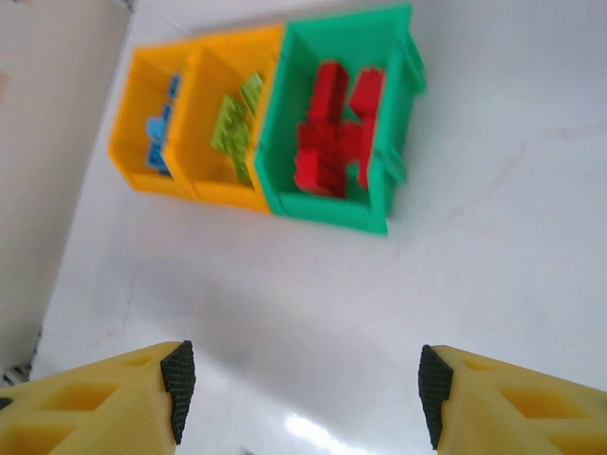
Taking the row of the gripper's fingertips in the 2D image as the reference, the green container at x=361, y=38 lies above it.
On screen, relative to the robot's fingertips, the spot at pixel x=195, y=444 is lower.
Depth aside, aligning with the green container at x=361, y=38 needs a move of 4.9 centimetres to the right and 7.4 centimetres up.
